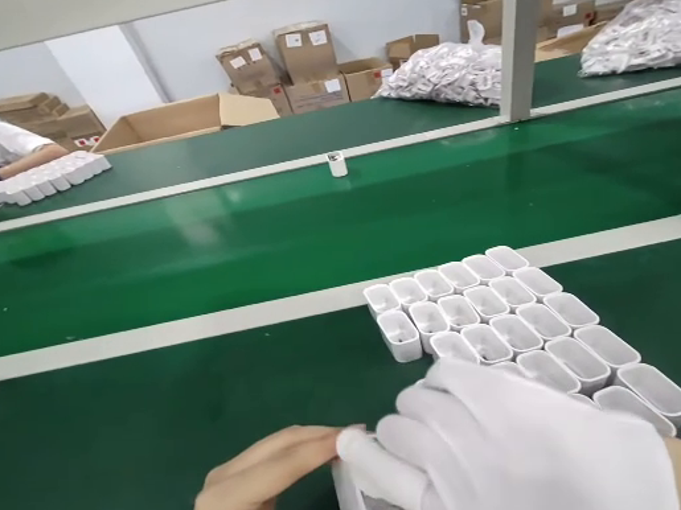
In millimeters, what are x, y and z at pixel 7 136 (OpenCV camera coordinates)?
(-962, -446, 1080)

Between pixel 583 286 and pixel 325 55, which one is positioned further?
pixel 325 55

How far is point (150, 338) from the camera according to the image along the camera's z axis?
484mm

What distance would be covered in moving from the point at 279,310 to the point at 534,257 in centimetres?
28.6

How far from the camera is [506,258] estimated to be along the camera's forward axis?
1.506 feet

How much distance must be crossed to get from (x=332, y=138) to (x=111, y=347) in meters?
0.752

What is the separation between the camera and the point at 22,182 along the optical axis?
0.927 m

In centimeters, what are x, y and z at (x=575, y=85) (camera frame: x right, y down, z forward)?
(52.0, -49.8, 91.1)

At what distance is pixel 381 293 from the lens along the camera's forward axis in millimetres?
451

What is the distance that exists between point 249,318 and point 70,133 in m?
4.386

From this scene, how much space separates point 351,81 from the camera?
3081mm

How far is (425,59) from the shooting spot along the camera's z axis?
2.934ft

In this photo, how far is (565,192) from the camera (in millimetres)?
643

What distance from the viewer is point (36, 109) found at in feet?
11.296

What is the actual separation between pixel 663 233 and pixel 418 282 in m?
0.290

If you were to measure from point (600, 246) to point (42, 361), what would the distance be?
2.133 feet

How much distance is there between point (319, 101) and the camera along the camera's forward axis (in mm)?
2922

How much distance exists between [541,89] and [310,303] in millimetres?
850

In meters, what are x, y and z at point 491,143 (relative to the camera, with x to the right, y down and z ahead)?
(0.275, -0.269, 0.762)
